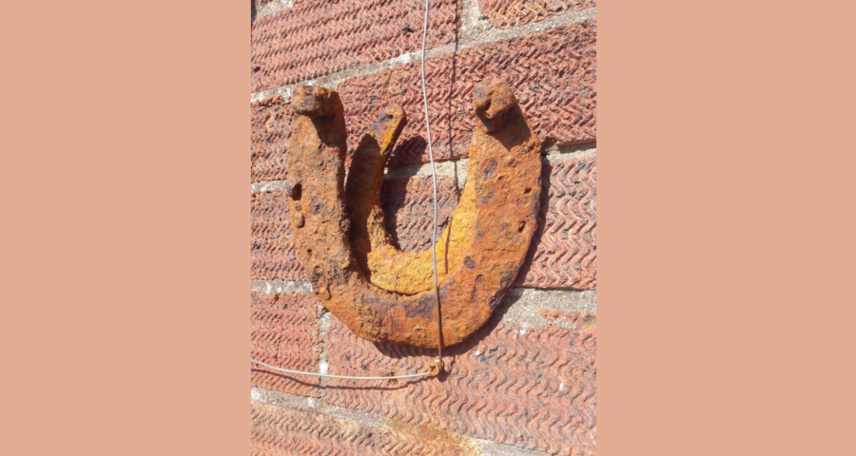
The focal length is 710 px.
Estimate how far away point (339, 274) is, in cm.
45.8
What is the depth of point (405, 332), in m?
0.445
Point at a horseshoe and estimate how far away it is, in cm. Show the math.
Position in the image: (364, 239)
Edge pixels: (290, 209), (534, 232)
Size in pixels = √((534 − 290)² + (232 − 209)²) = 245 px
Actual size ≈ 15.5 cm
Depth = focal length × actual size ÷ size in pixels = 710 × 15.5 ÷ 245 = 44.9 cm
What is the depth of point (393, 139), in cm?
46.4
